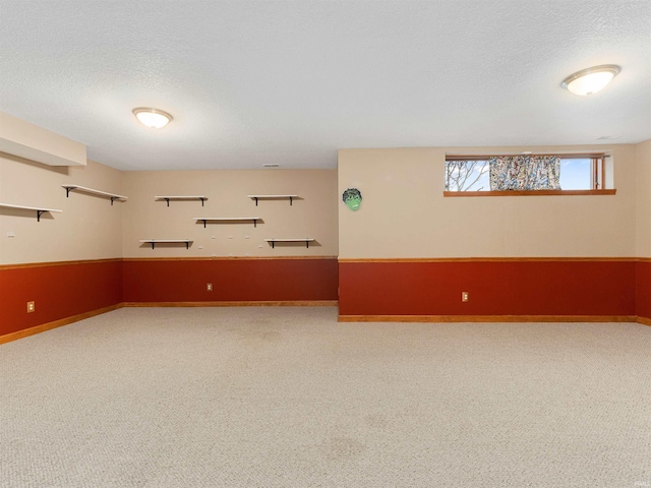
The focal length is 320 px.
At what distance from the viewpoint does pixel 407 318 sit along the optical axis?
4.84 meters

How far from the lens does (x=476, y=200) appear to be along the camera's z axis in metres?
4.83

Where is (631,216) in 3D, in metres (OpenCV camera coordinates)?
(4.46, -0.41, 4.72)

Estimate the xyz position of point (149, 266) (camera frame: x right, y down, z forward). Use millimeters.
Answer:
(-3352, 435, 6145)

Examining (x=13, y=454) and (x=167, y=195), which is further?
(x=167, y=195)

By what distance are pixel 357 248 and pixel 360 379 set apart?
8.01 ft

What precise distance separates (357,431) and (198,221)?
17.0ft

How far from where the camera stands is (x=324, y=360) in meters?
3.23

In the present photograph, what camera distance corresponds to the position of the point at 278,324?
4.69 meters

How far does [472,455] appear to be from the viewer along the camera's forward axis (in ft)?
5.77

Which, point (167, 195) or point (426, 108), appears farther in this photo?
point (167, 195)

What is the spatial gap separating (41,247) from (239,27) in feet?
14.3

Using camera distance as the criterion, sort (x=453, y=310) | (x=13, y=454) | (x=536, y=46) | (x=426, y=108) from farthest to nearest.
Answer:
(x=453, y=310) > (x=426, y=108) > (x=536, y=46) > (x=13, y=454)

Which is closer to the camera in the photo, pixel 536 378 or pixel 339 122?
pixel 536 378

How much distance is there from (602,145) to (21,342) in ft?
27.0

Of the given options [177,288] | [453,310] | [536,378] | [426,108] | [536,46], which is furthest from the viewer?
[177,288]

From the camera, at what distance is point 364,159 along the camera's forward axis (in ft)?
16.1

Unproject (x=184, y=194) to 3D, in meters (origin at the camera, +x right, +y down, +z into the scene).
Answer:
(-2.69, -0.94, 6.18)

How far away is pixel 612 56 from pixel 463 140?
2.10 meters

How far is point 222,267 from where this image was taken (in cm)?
614

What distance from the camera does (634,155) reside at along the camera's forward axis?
4719 millimetres

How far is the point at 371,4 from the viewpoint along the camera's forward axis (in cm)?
190

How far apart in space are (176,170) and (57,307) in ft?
9.67
